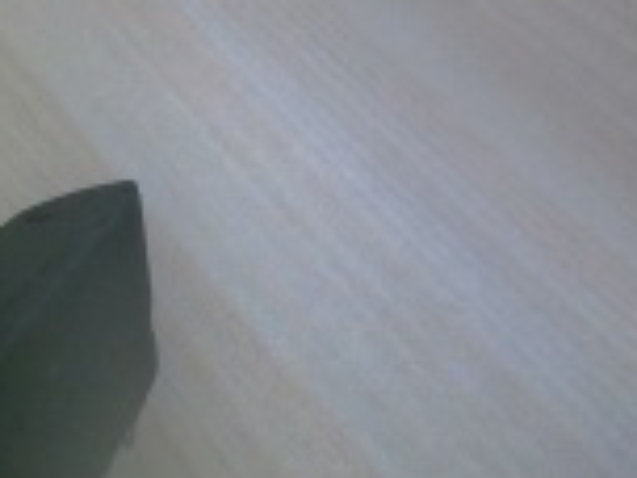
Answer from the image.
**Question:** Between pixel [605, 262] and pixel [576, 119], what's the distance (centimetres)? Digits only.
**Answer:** 3.2

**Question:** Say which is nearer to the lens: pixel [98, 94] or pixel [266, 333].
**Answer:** pixel [266, 333]

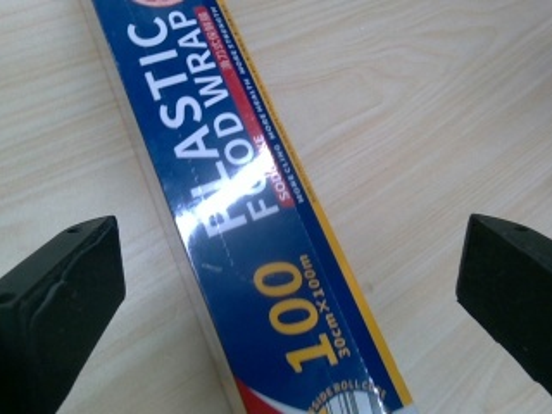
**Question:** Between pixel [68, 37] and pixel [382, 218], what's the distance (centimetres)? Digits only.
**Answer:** 18.5

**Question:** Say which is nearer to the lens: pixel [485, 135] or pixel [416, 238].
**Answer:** pixel [416, 238]

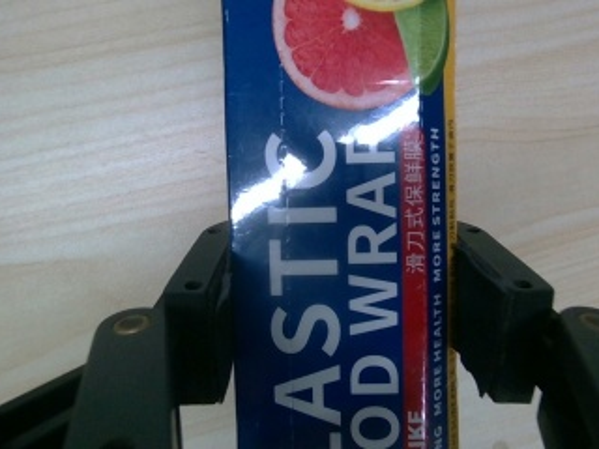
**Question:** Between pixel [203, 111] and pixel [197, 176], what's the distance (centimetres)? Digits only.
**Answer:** 2.2

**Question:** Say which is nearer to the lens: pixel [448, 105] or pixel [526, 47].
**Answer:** pixel [448, 105]

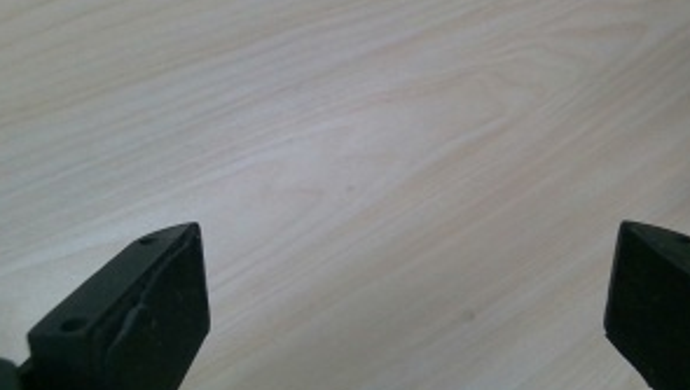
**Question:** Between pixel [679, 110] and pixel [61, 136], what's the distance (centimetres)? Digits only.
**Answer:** 33.6

